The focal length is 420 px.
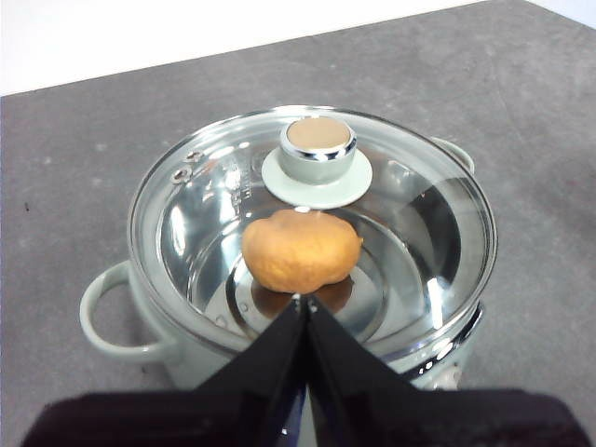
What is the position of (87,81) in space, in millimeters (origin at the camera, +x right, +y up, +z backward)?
(-347, 228, -678)

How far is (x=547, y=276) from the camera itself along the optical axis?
422mm

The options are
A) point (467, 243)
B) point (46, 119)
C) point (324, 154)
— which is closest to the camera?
point (324, 154)

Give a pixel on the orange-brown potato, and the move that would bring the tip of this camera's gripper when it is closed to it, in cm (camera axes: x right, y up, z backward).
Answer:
[300, 250], offset (-0.3, 0.8, -17.0)

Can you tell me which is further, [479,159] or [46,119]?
[46,119]

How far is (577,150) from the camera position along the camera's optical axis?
0.57 m

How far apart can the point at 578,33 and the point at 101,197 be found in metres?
0.93

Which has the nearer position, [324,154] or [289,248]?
[324,154]

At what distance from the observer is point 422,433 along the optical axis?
0.05m

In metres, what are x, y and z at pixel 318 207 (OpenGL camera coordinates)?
(0.008, 0.010, -0.247)

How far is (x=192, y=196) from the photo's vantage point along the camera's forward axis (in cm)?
32.5

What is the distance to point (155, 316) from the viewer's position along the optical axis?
0.790 ft

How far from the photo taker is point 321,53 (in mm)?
765

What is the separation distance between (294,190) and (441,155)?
0.461 feet

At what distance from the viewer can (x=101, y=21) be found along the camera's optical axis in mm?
631

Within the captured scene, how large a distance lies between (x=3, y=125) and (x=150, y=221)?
0.46 meters

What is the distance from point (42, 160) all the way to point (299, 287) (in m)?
0.42

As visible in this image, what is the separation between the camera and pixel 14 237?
44.6 cm
